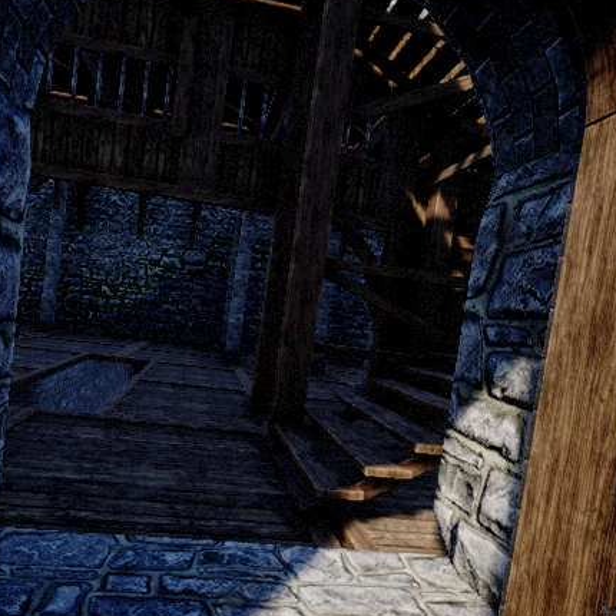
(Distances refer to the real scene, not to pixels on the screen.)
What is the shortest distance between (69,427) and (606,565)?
480cm

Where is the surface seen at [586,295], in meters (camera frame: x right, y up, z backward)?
(0.79, 0.03, -1.42)

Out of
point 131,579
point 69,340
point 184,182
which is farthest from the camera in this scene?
point 69,340

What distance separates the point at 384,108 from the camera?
17.2 ft

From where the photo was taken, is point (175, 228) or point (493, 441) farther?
point (175, 228)

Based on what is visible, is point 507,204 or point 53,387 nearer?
point 507,204

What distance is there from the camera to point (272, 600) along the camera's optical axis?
2.17 metres

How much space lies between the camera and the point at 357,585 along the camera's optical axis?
8.07 ft

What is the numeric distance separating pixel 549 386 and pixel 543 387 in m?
0.02

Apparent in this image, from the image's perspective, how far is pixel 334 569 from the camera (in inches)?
102

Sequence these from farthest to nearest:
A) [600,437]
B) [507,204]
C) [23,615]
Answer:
1. [507,204]
2. [23,615]
3. [600,437]

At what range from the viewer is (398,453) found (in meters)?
5.67

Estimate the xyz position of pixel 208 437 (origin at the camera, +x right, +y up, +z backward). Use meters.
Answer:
(-1.16, -1.49, -5.05)

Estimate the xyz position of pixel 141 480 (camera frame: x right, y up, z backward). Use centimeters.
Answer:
(-137, -140, -349)

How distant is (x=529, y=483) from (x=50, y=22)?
3033 mm

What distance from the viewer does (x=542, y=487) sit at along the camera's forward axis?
1.44 metres

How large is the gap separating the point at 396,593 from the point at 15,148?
3.13m

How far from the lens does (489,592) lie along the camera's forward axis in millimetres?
2501

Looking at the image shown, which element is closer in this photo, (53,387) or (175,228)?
(53,387)

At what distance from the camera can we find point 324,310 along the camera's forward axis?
13389 millimetres

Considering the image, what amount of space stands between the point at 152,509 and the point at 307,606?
1.38 m

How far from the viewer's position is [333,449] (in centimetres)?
540

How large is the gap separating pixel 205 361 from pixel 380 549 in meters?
10.3
